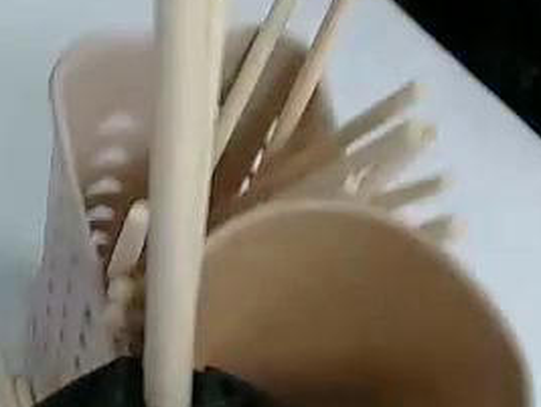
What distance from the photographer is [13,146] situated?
409 mm

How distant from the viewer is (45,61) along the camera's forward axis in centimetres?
43.8

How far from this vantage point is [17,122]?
416 mm

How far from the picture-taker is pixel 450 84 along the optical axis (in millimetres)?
503

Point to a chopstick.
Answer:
(195, 33)

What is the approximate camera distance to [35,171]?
1.327ft

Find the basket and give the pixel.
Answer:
(75, 225)

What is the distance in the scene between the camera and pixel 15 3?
45.3 cm

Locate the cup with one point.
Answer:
(371,337)

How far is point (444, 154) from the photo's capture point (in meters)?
0.47
